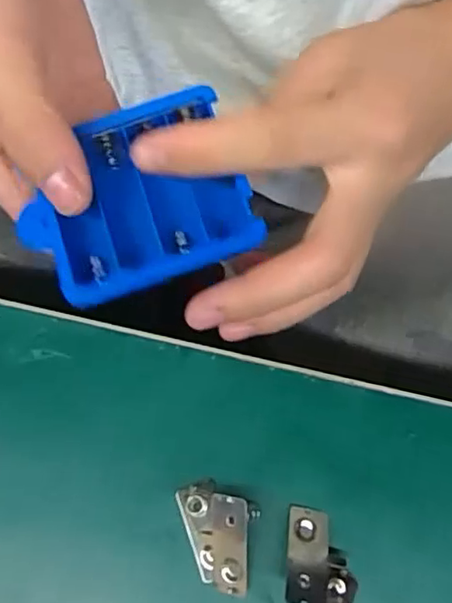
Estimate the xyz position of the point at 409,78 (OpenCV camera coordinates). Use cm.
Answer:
(6.3, -7.6, 20.0)

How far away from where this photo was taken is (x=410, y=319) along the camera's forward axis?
0.974 feet

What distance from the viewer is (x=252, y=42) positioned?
0.974 ft

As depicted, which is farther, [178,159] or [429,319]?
[429,319]

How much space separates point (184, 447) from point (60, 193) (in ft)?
0.308

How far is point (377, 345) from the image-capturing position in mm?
300

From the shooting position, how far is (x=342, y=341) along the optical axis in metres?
0.311

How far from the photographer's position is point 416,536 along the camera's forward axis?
18.8 cm

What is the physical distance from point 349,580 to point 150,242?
127 millimetres

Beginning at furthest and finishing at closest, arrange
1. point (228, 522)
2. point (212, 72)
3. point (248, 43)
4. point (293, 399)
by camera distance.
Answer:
point (212, 72) > point (248, 43) > point (293, 399) > point (228, 522)

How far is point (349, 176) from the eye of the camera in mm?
205

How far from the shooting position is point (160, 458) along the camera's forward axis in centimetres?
19.8

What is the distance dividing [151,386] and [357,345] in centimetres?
13.8

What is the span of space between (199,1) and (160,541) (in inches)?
10.45

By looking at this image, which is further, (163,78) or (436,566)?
(163,78)

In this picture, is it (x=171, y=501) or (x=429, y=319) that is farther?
(x=429, y=319)

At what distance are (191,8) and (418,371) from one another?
0.223m

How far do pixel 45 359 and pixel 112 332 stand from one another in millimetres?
25

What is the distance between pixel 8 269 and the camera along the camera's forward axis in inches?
13.31

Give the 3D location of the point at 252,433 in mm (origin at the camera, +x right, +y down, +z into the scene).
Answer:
(9, 44, 198)

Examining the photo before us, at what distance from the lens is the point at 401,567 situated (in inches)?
7.31

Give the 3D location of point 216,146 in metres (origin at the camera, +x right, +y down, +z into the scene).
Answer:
(-0.003, -0.050, 0.191)

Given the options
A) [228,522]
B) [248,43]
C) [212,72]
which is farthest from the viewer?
[212,72]
